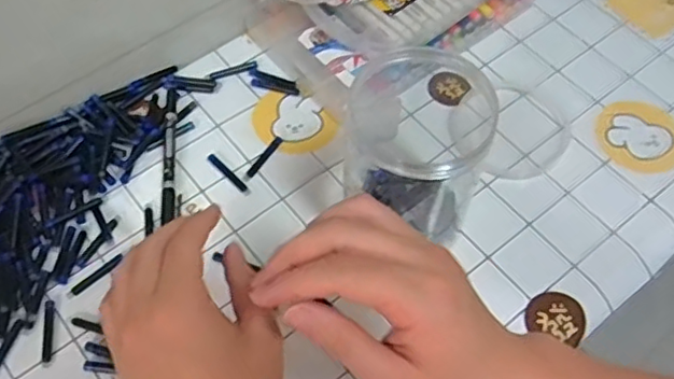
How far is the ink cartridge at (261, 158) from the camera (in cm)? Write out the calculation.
Edge pixels: (280, 137), (245, 180)
True span ≈ 4.8 cm
Span in the image = √((280 − 245)² + (180 − 137)²) = 55 px
Focal length ≈ 660 px
Distance from the camera = focal length × true span ÷ span in the image = 660 × 4.8 ÷ 55 = 57.6 cm
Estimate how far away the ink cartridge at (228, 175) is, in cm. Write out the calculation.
Edge pixels: (208, 155), (247, 192)
True span ≈ 4.6 cm
Span in the image = √((247 − 208)² + (192 − 155)²) = 54 px
Distance from the camera = focal length × true span ÷ span in the image = 660 × 4.6 ÷ 54 = 56.2 cm
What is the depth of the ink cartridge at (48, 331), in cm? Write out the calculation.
Edge pixels: (50, 299), (46, 363)
True span ≈ 4.8 cm
Span in the image = √((50 − 46)² + (363 − 299)²) = 64 px
Distance from the camera = focal length × true span ÷ span in the image = 660 × 4.8 ÷ 64 = 49.5 cm
